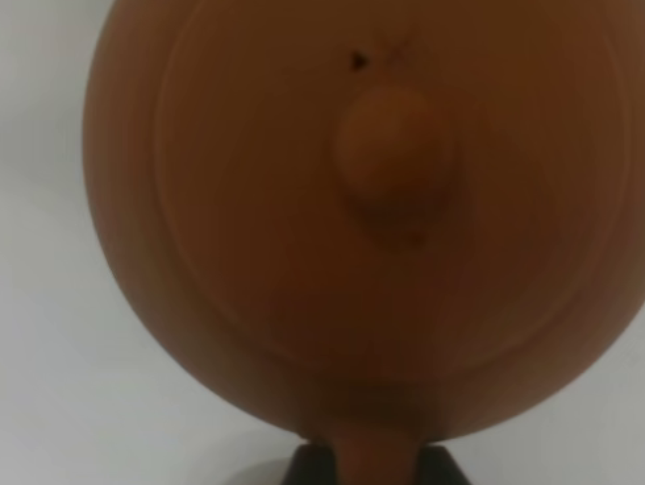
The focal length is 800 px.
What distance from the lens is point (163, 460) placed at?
9.45 inches

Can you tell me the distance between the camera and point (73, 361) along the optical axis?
22.8cm

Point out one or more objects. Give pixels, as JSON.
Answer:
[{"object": "brown teapot", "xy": [258, 243]}]

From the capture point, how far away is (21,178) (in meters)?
0.21

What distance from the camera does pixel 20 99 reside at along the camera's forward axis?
0.20m
